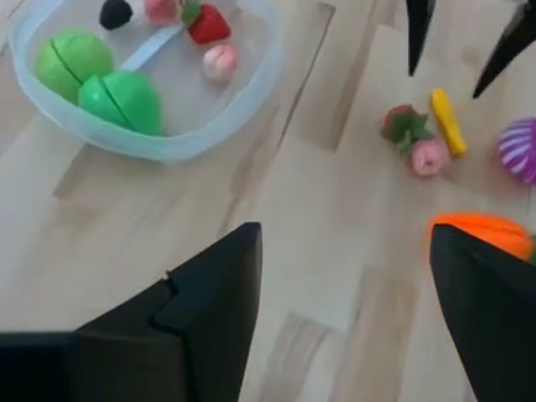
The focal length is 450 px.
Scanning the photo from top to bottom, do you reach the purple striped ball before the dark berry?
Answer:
No
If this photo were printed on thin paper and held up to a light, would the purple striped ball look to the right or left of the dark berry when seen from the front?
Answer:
Right
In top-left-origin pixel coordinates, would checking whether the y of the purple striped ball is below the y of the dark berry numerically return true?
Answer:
No
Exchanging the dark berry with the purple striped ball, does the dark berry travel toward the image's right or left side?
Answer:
Right
